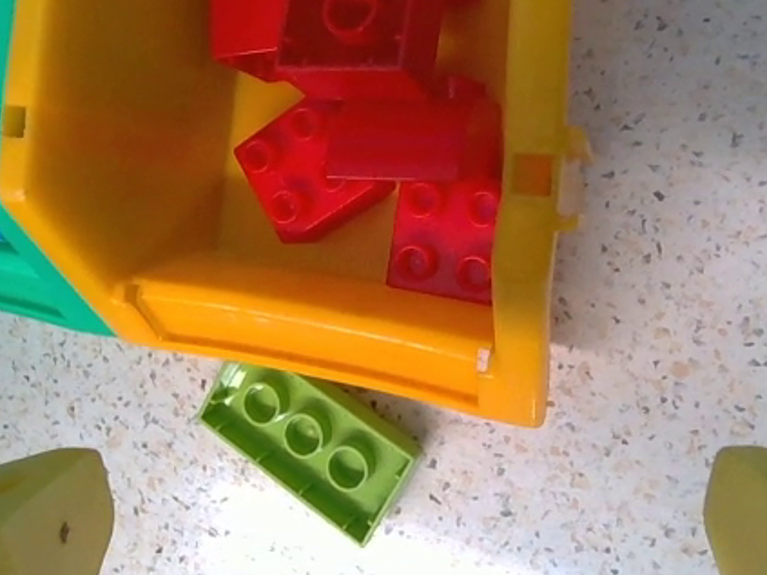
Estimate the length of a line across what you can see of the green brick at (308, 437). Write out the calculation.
Physical size ≈ 6.5 cm
Edge pixels: (220, 376), (396, 498)
Size in the image = √((396 − 220)² + (498 − 376)²) = 214 px
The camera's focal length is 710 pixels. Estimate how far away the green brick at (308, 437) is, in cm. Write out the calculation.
Depth = focal length × physical size ÷ size in the image = 710 × 6.5 ÷ 214 = 21.6 cm
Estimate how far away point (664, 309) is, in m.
0.18
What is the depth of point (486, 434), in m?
0.20
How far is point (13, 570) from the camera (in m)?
0.07
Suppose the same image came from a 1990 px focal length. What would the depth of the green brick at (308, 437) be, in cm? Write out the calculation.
Depth = focal length × physical size ÷ size in the image = 1990 × 6.5 ÷ 214 = 60.4 cm
